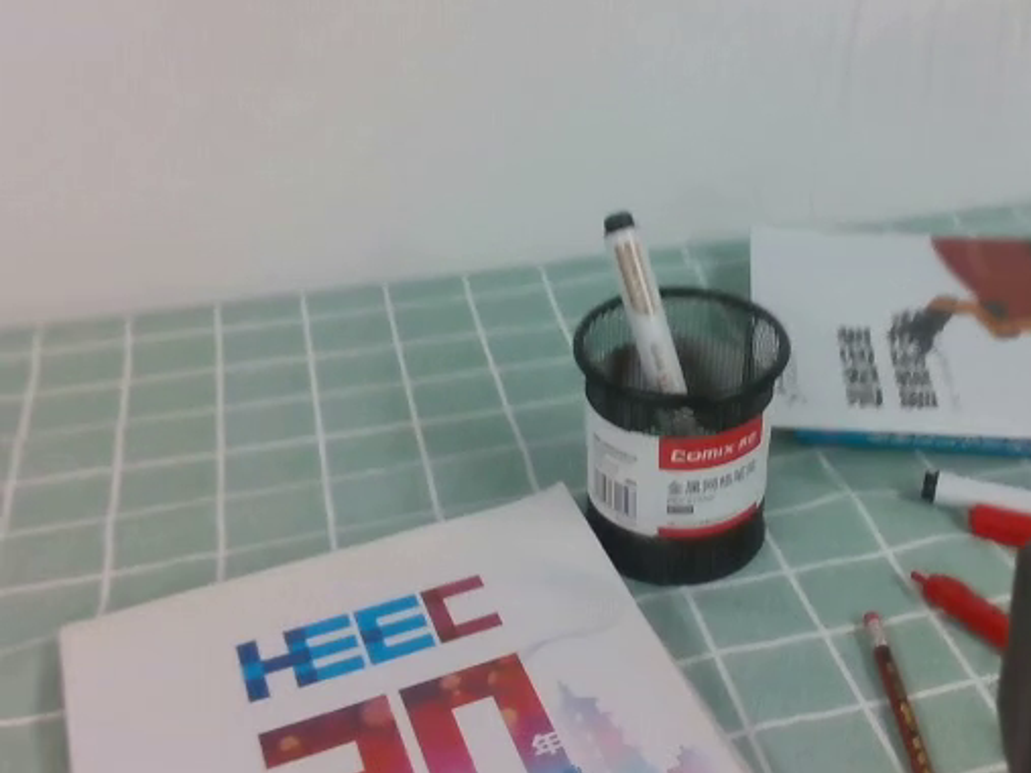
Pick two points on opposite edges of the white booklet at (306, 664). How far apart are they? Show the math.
Actual size: about 23.4 cm
Edge pixels: (64, 664), (672, 664)
Size in pixels = 672 - 64 = 608 px
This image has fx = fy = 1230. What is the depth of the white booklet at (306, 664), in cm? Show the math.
Depth = focal length * actual size / size in pixels = 1230 * 23.4 / 608 = 47.3 cm
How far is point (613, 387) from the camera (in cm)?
49.5
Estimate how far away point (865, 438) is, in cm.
61.4
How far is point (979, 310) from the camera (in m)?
0.704
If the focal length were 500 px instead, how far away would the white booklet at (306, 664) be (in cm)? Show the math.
Depth = focal length * actual size / size in pixels = 500 * 23.4 / 608 = 19.2 cm
